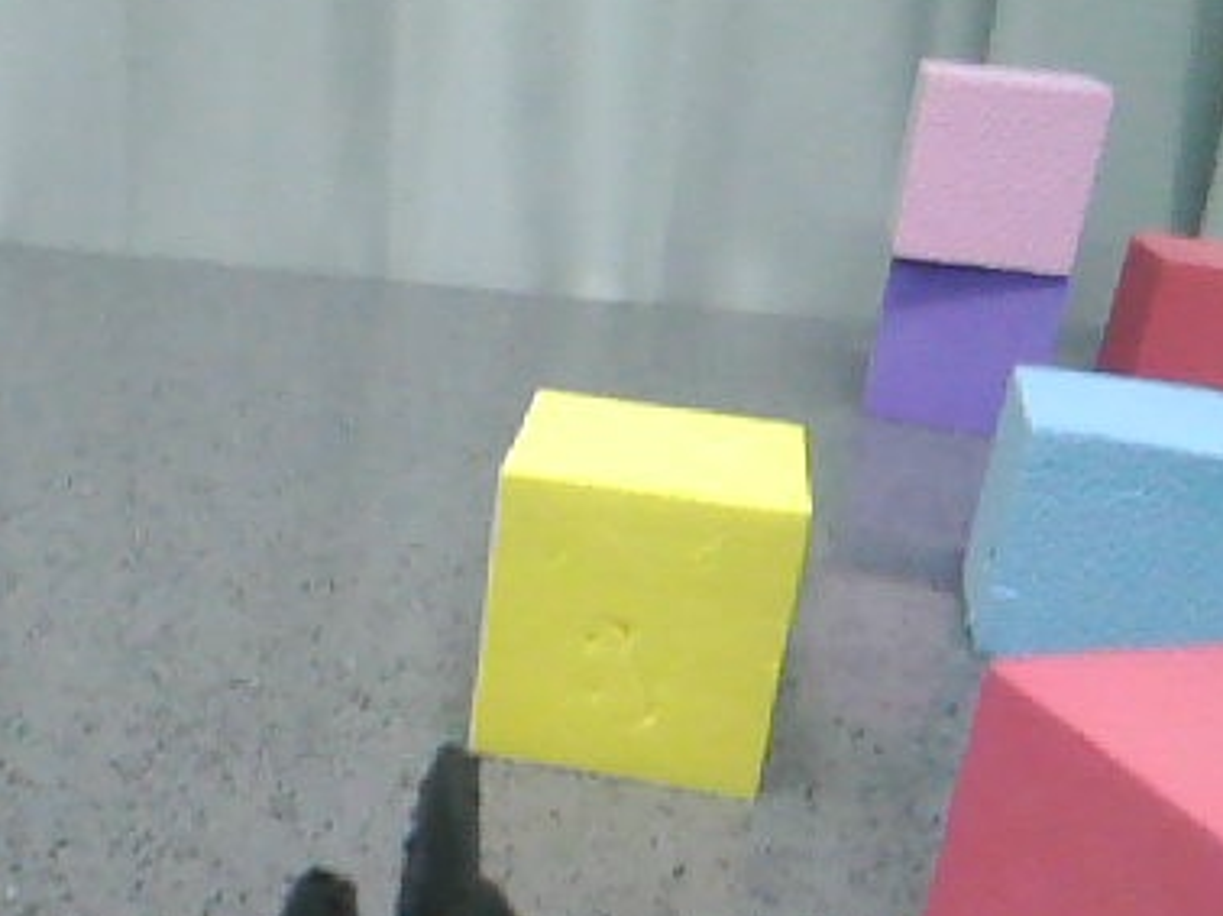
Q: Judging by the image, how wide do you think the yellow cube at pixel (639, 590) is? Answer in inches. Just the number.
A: 2.3
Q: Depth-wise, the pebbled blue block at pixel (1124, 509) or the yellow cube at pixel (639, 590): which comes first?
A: yellow cube
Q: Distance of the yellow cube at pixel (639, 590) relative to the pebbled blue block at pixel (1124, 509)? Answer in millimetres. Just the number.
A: 143
